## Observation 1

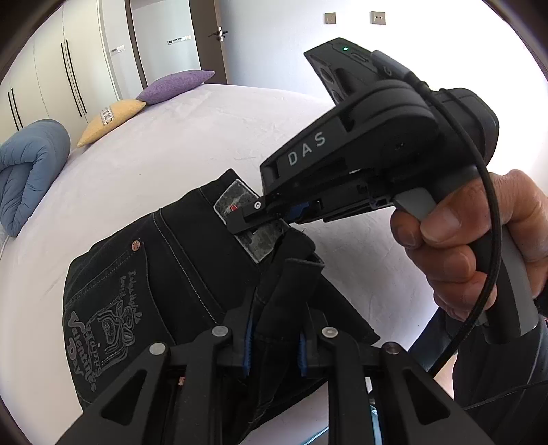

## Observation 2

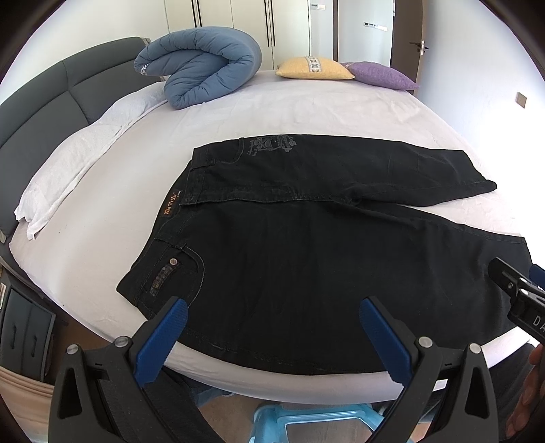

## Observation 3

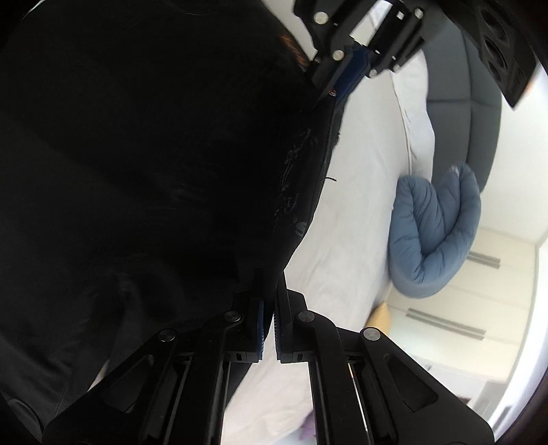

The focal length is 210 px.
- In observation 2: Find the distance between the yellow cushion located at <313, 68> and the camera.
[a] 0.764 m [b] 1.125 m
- a
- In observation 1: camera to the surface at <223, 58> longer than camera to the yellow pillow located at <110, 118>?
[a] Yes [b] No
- a
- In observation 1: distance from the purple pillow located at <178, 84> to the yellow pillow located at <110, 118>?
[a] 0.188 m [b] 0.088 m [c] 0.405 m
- c
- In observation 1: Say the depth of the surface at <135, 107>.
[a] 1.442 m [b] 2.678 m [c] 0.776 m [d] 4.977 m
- c
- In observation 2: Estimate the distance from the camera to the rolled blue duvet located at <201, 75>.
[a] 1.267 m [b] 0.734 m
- b
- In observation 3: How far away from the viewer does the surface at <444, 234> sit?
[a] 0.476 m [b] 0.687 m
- b
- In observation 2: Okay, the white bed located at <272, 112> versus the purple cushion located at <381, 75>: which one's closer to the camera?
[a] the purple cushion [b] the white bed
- b
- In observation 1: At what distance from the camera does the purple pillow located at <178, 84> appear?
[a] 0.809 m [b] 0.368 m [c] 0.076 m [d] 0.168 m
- a
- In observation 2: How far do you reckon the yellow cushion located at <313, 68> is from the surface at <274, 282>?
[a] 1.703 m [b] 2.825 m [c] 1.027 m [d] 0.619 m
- c
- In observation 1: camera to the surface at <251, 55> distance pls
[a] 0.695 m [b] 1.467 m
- b
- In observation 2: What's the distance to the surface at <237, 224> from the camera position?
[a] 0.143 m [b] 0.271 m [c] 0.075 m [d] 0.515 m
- b
